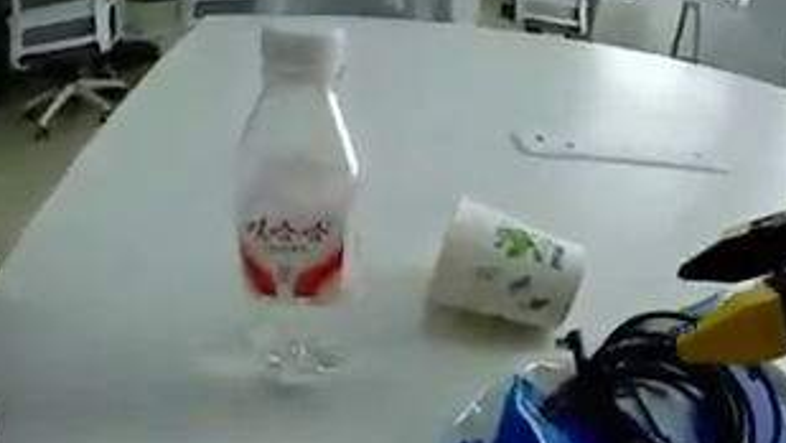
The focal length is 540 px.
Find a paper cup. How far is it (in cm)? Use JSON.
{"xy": [507, 271], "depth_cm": 29.4}
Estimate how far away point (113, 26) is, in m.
2.119
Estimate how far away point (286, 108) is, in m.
0.193
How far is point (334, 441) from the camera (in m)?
0.244
